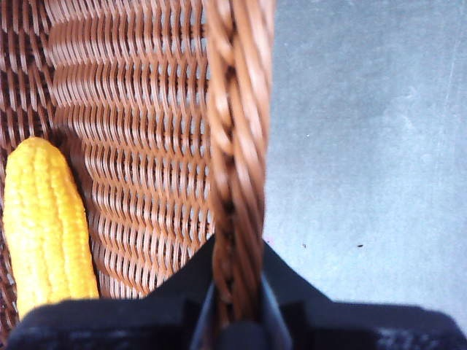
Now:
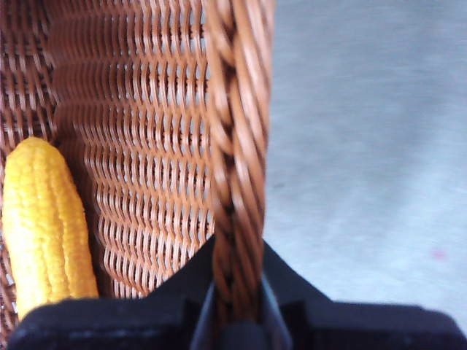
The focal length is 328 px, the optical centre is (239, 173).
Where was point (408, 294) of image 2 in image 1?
hidden
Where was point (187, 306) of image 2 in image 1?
on the gripper
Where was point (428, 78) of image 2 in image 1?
hidden
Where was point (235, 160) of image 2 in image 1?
moved
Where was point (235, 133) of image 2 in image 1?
moved
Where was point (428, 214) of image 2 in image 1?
hidden
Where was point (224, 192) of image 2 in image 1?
moved
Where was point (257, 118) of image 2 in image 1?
moved
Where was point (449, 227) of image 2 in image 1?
[271, 213]
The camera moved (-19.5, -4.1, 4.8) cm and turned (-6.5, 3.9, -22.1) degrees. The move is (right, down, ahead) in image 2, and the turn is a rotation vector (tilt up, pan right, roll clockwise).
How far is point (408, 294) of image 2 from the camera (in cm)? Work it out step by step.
Match in image 1: hidden, so can't triangulate
Depth ≈ 32.1 cm
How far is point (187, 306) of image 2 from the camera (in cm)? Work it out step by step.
Match in image 1: it moves with the camera, so can't triangulate
Depth ≈ 5.8 cm
